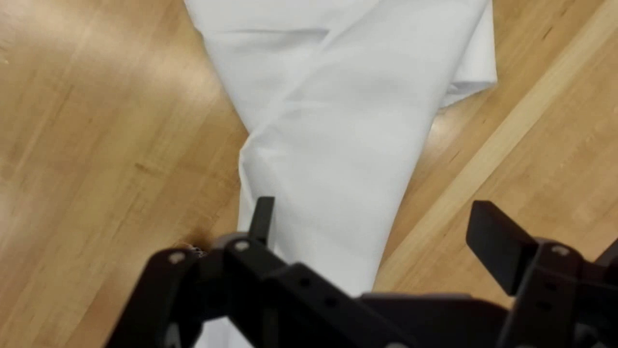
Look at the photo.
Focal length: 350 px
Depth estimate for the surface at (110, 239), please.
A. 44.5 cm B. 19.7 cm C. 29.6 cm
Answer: C
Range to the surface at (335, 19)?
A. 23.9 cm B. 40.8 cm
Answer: A
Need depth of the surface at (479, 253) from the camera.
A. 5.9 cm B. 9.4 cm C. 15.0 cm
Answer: C
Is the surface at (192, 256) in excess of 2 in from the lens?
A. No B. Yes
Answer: B
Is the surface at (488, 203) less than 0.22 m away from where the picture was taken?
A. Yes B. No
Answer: A
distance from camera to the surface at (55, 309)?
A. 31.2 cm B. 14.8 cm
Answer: A
